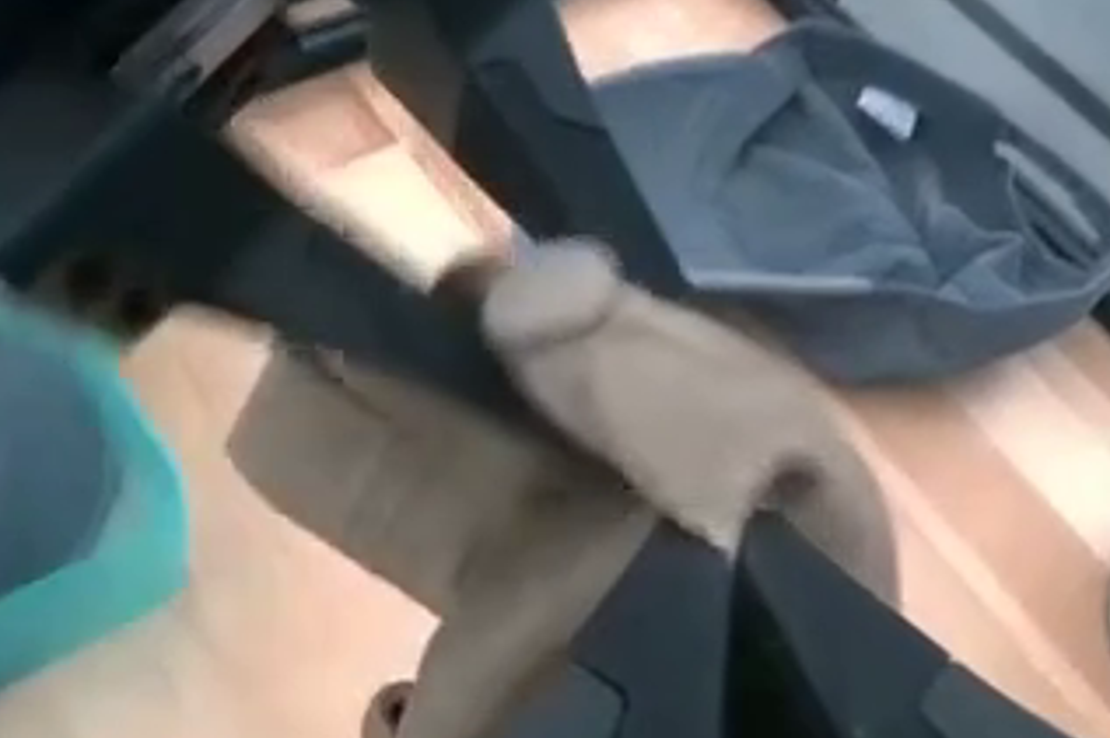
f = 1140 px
Give your best guess for how wide the gray hat at pixel x=828, y=169 is. Round it. Tell me briefly.
The gray hat at pixel x=828, y=169: about 9 inches.
Let me know the depth of the gray hat at pixel x=828, y=169. Round it. Tell me briefly.
That's 22 inches.
